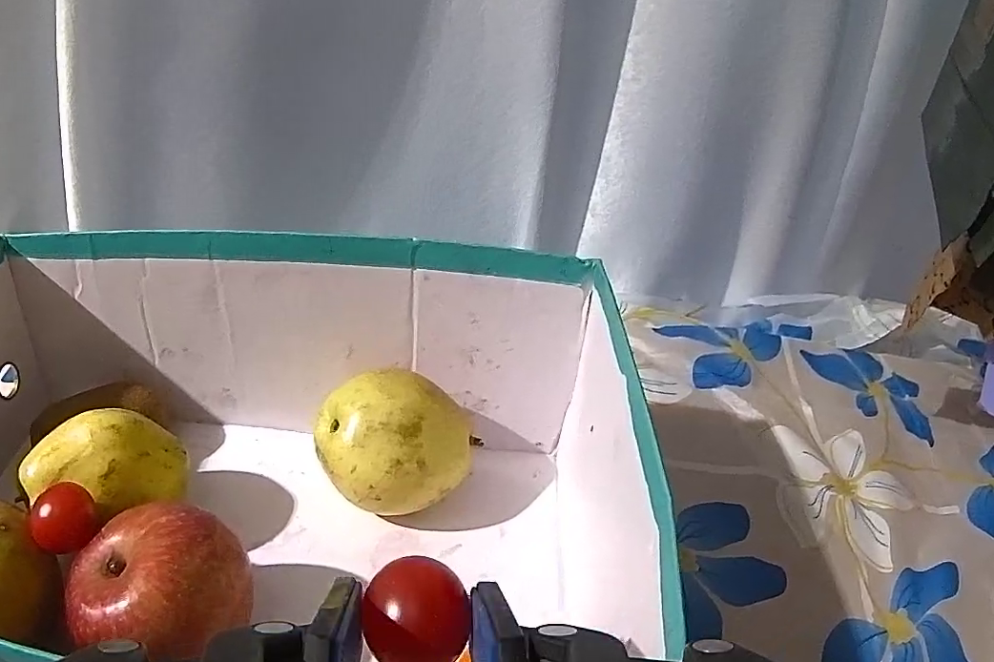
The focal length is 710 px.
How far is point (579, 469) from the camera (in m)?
0.301
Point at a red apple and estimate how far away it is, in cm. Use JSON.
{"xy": [161, 576], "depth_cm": 21.5}
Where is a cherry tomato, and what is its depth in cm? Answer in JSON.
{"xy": [415, 610], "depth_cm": 13.2}
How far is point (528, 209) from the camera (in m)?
0.448
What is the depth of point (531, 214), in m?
0.450
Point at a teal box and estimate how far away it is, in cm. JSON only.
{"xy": [240, 326], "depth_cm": 32.2}
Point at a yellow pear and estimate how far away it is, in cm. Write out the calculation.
Pixel: (389, 434)
Edges: (338, 387), (446, 495)
Size in the image = √((446 - 338)² + (495 - 387)²) = 153 px
True size ≈ 6.3 cm
Depth = focal length · true size / size in the image = 710 · 6.3 / 153 = 29.2 cm
